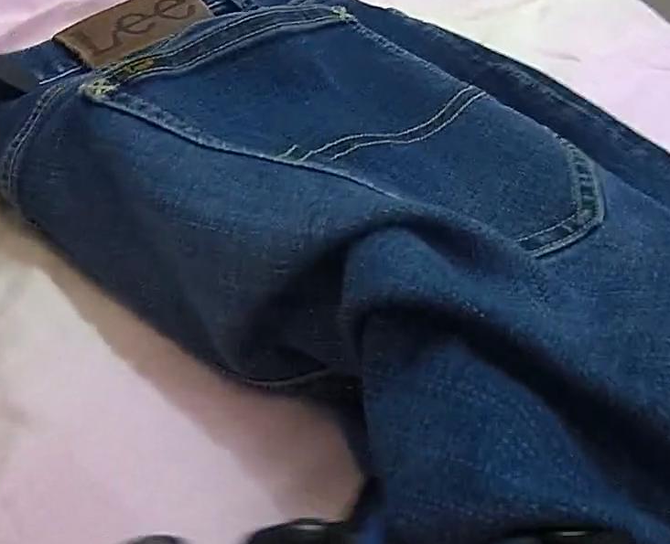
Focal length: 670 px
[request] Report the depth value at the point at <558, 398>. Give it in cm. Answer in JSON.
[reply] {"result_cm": 11.8}
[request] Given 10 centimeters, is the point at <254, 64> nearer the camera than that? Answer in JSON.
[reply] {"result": false}
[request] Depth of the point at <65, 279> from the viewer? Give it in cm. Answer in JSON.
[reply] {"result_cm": 21.0}
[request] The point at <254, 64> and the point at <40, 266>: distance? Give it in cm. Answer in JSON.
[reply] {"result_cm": 10.2}
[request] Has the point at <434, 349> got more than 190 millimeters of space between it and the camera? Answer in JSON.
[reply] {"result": false}
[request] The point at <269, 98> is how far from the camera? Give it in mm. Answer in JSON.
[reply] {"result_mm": 229}
